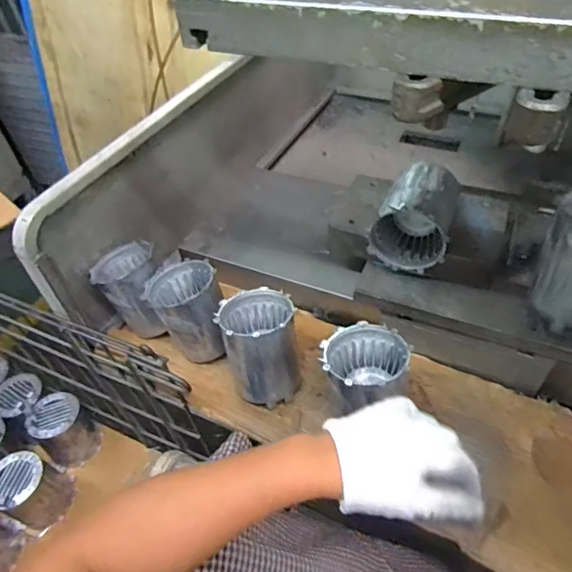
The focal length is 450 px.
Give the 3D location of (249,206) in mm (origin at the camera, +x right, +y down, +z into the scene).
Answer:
(-62, -135, 769)

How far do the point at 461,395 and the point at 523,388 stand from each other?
76 millimetres

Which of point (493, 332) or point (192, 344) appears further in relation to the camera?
point (192, 344)

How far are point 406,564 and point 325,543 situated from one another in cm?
15.9

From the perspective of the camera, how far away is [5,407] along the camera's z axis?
0.801 m

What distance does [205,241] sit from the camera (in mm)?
732

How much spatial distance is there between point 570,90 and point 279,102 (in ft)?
2.637

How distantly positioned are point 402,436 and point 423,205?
283 millimetres

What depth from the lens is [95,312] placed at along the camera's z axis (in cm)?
68.9

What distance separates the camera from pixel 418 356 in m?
0.609

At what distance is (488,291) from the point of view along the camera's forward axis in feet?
1.841

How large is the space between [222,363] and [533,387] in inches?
15.99

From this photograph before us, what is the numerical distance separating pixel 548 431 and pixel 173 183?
2.162ft

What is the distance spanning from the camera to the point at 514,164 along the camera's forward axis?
3.452 feet

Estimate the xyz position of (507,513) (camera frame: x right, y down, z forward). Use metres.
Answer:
(0.235, 0.242, 0.479)

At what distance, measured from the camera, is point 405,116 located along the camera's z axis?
329mm

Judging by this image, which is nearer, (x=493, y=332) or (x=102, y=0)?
(x=493, y=332)

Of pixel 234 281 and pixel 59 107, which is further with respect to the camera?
pixel 59 107

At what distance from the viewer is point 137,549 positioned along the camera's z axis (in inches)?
13.24

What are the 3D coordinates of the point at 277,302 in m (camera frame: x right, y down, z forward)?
(-0.011, 0.021, 0.588)

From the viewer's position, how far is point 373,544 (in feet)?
1.977

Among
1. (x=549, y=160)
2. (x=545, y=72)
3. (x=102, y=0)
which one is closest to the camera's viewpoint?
(x=545, y=72)

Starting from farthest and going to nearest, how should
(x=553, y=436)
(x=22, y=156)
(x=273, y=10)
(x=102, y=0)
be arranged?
(x=22, y=156) > (x=102, y=0) > (x=553, y=436) > (x=273, y=10)
